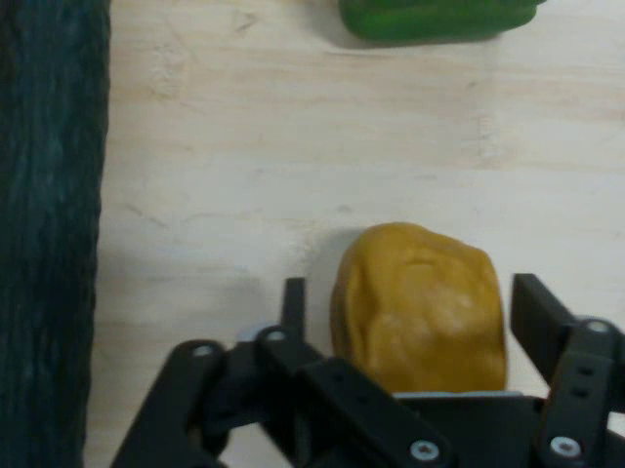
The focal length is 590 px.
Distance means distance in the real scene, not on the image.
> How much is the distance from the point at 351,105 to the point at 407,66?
3.1 centimeters
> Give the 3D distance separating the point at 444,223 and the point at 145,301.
12.1 centimeters
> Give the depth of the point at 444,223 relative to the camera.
23.9 centimeters
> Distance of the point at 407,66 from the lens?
25.3 centimeters
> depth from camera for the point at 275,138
24.2 centimeters
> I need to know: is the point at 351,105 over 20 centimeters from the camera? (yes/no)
yes
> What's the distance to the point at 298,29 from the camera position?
25.2 centimeters
